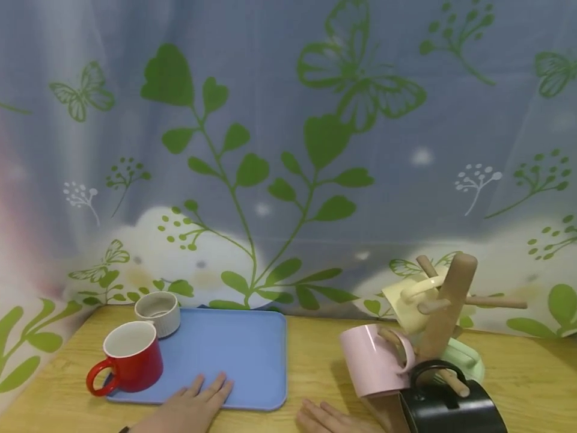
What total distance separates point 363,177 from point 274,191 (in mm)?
134

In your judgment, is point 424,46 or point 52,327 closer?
point 424,46

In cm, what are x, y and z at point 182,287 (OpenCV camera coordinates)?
(-22.0, 16.3, 61.2)

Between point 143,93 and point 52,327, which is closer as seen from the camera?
point 143,93

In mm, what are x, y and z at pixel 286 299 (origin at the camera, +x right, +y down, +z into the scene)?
(-6, 191, 630)

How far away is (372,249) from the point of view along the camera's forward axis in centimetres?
53.3

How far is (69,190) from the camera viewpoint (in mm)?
431

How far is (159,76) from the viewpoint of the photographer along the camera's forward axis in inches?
15.04

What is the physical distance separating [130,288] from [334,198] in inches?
19.13

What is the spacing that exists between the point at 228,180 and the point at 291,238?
15.4 cm

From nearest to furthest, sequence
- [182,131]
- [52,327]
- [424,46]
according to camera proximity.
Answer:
[424,46] < [182,131] < [52,327]

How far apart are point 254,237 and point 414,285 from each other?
25.5 centimetres

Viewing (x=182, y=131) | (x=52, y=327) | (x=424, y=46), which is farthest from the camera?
(x=52, y=327)

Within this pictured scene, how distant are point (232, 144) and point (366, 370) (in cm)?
41.3

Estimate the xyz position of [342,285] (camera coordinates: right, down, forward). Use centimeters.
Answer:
(10.2, 14.6, 58.8)

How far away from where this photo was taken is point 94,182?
428 millimetres

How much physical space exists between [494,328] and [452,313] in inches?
13.49

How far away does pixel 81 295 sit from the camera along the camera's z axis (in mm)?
603

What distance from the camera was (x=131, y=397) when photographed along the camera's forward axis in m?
0.45

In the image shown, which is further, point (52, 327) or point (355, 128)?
point (52, 327)

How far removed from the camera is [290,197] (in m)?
0.47

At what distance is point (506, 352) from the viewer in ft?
1.98

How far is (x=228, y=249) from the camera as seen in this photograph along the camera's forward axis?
542mm
